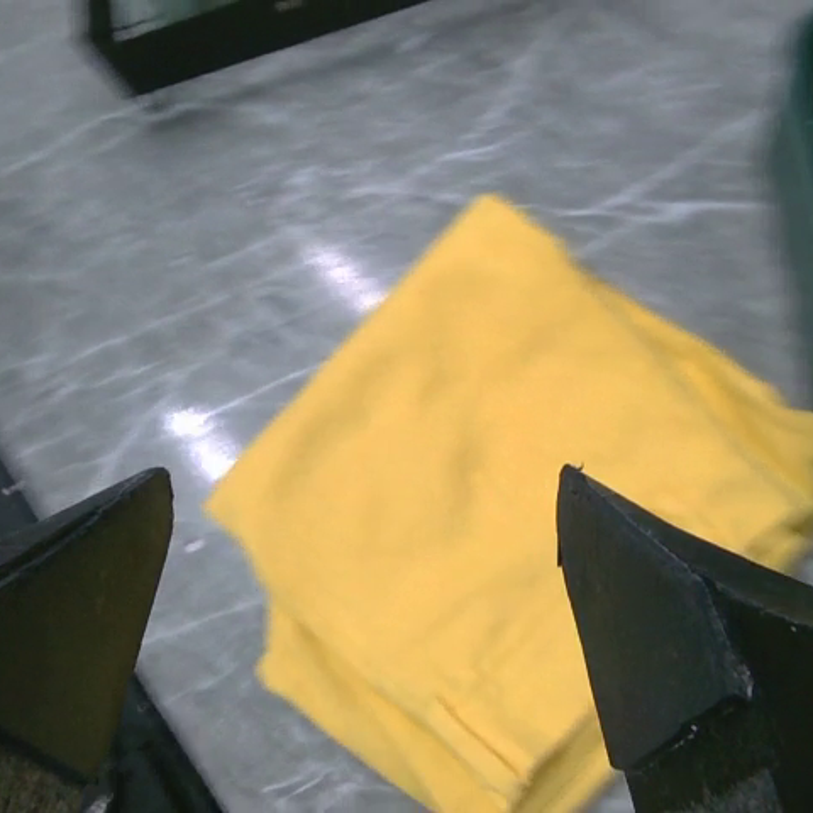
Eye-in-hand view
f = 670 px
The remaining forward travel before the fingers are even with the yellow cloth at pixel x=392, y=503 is 11.3 centimetres.
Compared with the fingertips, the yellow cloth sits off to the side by 0.9 centimetres to the right.
